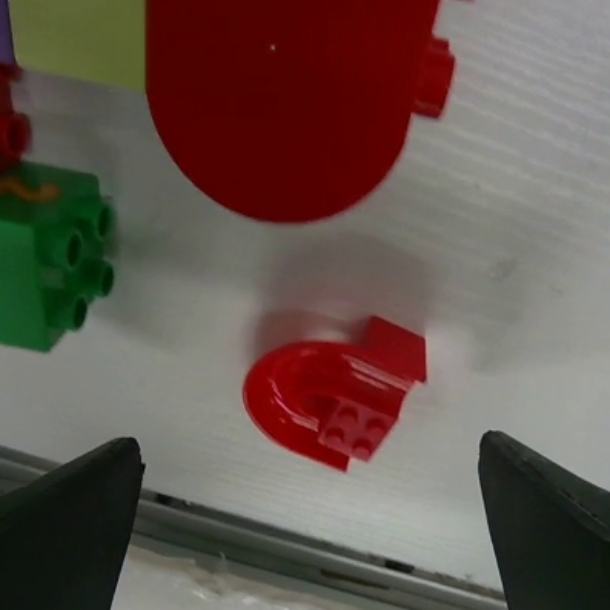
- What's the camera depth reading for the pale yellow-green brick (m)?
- By my estimate, the pale yellow-green brick is 0.08 m from the camera.
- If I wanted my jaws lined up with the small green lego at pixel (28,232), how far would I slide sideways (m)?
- The side-to-side move that centers the gripper on the small green lego at pixel (28,232) is 0.05 m left.
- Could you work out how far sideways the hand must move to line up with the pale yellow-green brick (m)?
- In the left-right direction, the pale yellow-green brick is displaced from the claw by 0.03 m left.
